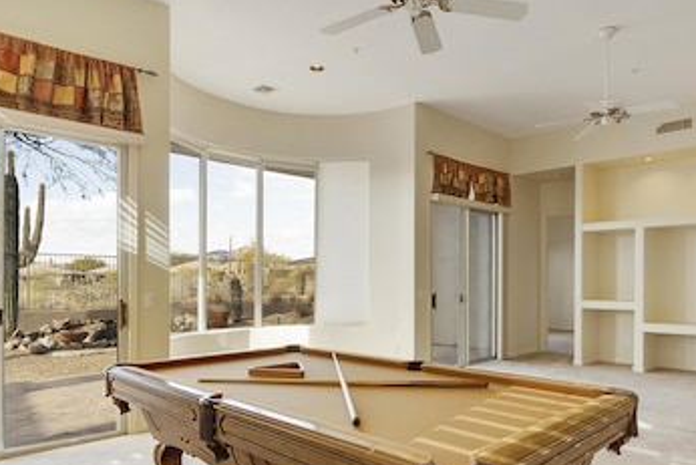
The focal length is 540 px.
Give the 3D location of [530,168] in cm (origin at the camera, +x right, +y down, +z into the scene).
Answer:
(255, -87, 733)

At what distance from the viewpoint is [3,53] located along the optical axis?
359cm

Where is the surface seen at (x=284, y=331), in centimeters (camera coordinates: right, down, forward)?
(-68, 114, 617)

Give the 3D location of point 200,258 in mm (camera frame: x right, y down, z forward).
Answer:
(-1478, 297, 5764)

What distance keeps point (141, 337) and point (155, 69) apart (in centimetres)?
193

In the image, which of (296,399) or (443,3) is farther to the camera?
(443,3)

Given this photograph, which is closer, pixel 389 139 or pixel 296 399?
pixel 296 399

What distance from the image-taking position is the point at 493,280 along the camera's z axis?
7.32 meters

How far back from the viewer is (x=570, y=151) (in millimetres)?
6942

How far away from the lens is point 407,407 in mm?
1941

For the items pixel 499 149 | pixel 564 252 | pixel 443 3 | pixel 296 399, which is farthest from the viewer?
pixel 564 252

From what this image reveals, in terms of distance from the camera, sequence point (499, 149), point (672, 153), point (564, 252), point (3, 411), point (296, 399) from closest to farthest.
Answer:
point (296, 399) → point (3, 411) → point (672, 153) → point (499, 149) → point (564, 252)

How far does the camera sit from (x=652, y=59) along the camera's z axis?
4.77 metres

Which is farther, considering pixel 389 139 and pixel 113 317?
pixel 389 139

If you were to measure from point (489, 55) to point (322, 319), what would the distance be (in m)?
3.43

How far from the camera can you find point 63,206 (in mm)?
3926

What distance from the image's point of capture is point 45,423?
3851 mm

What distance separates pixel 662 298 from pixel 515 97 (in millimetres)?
3167

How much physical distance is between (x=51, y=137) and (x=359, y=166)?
3.40 metres

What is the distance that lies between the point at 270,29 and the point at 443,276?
3714 mm

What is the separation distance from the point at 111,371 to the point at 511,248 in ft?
19.3

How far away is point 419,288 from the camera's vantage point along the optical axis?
5.96 metres

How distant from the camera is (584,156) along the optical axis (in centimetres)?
678
